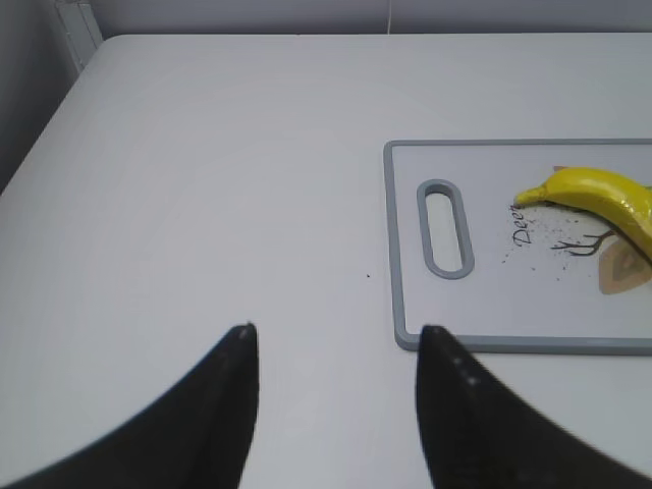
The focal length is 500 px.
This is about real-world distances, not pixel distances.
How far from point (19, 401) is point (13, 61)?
0.415m

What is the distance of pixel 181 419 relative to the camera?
0.084 m

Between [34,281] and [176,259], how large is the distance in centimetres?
11.9

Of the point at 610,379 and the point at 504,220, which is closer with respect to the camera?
the point at 610,379

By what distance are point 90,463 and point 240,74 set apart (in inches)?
23.63

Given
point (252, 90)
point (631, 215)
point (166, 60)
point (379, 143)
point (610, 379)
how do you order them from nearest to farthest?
point (610, 379)
point (631, 215)
point (379, 143)
point (252, 90)
point (166, 60)

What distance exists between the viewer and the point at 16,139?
1.936 ft

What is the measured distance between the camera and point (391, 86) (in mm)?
585

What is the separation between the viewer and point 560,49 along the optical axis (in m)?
0.616

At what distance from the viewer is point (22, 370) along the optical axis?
0.372 meters

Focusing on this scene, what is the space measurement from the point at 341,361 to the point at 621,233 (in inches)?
10.18

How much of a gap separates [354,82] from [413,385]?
377 mm

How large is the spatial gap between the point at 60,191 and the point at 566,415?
0.481 m

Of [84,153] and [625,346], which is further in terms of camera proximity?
[84,153]

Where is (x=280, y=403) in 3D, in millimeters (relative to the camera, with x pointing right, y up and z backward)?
(-33, -120, -347)

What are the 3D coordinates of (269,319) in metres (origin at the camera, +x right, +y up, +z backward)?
(-0.046, -0.070, -0.392)

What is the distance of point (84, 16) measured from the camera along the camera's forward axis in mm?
663

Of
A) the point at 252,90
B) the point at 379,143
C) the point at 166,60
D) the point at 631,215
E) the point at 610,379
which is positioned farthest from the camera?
the point at 166,60

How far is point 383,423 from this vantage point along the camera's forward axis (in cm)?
33.6

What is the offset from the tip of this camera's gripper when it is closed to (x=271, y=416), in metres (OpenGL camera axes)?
(-0.041, -0.094, -0.222)

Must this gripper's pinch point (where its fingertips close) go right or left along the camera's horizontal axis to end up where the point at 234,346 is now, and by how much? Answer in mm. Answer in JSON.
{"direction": "left", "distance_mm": 23}

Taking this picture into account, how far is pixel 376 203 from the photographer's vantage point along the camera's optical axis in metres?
0.466

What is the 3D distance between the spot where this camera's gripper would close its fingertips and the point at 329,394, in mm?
244

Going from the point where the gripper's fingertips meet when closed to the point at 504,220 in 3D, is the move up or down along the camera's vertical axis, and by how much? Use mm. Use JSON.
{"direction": "up", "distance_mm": 41}

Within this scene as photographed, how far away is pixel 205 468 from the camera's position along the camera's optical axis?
8.7 cm

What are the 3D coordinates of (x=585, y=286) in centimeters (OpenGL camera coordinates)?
(19.9, -4.4, -39.1)

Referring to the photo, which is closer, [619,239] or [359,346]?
[359,346]
